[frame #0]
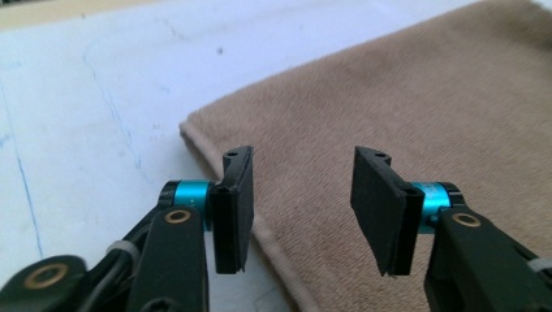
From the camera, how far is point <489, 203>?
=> Around 16.9 centimeters.
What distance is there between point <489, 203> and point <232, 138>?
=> Roughly 15.9 centimeters.
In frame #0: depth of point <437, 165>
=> That's 18.2 centimeters.
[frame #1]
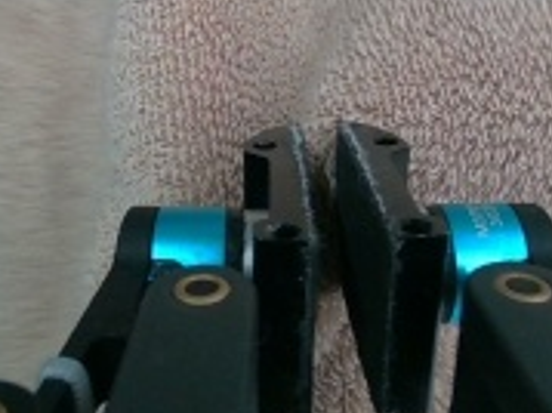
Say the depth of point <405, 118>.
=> Approximately 14.2 centimeters.
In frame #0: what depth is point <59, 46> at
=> It's roughly 21.1 centimeters from the lens.
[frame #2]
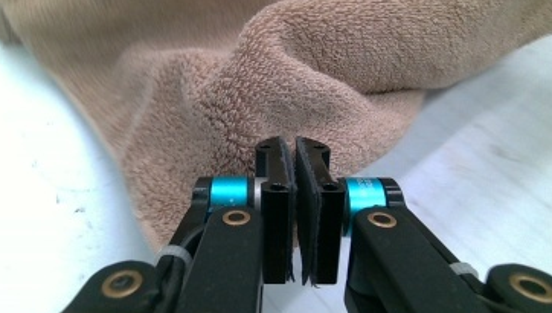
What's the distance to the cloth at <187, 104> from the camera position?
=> Around 15.3 centimeters.
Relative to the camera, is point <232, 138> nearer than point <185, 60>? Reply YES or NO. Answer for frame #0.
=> YES
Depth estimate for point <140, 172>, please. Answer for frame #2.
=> Point <140, 172> sits about 16.1 centimeters away.
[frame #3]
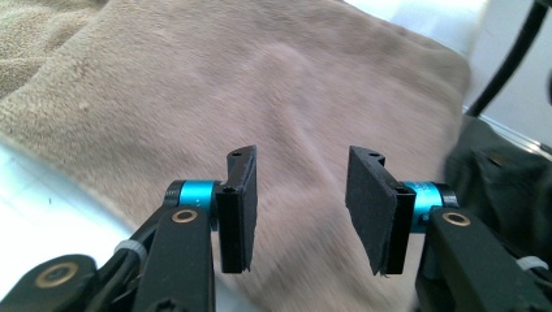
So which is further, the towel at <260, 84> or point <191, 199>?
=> The towel at <260, 84> is further away.
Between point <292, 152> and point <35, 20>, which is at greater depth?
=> Point <35, 20>, it's more distant.
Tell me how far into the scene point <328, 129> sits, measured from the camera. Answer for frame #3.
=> 23.0 centimeters.
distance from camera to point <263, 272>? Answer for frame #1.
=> The camera is 8.1 centimeters from point <263, 272>.
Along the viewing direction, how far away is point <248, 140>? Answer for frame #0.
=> Looks like 17.2 centimeters.
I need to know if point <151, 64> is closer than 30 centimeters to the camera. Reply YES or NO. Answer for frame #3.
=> YES
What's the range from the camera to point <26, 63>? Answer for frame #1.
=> Approximately 16.8 centimeters.
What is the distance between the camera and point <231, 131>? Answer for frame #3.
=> That's 21.6 centimeters.
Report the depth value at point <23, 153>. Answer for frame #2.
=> Looks like 18.4 centimeters.
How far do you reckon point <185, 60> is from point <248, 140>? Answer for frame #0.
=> Roughly 9.5 centimeters.
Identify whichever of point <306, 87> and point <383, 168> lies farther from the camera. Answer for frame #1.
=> Point <306, 87> sits farther back.
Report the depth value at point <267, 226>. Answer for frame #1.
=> 8.3 centimeters or so.
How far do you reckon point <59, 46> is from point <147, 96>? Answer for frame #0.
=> 9.0 centimeters or so.
